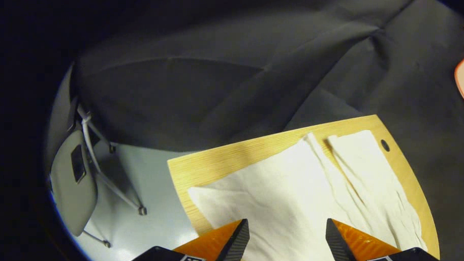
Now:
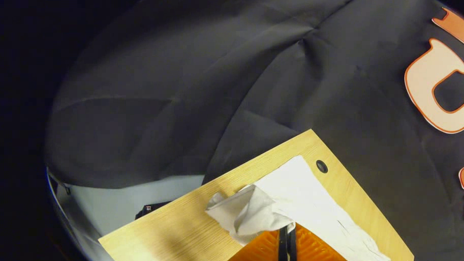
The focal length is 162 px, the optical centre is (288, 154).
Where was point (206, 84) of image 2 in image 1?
[293, 61]
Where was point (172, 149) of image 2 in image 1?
[246, 117]
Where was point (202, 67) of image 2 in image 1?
[291, 46]
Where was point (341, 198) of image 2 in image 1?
[399, 176]
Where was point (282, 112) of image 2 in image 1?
[353, 95]
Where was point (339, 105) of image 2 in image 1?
[402, 94]
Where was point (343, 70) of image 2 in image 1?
[405, 64]
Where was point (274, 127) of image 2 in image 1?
[344, 108]
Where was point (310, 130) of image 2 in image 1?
[375, 115]
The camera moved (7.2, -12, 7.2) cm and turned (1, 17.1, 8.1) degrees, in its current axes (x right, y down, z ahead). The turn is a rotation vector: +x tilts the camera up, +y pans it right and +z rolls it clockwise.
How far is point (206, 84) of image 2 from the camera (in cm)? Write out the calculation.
In image 1: (293, 61)
Lens distortion: too large to triangulate
Depth by eye ~ 42.7 cm
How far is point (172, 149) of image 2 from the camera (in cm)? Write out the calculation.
In image 1: (246, 117)
Lens distortion: too large to triangulate
Depth by eye ~ 57.7 cm
